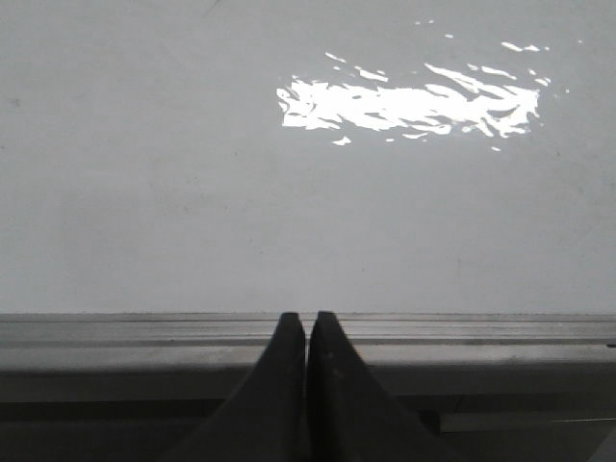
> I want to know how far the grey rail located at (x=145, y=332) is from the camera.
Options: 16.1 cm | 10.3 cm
16.1 cm
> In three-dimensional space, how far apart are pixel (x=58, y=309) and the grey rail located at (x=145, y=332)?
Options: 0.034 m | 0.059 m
0.034 m
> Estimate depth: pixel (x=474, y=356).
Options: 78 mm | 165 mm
165 mm
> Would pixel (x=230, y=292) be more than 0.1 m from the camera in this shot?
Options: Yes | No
Yes
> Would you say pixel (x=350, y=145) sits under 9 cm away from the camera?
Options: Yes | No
No
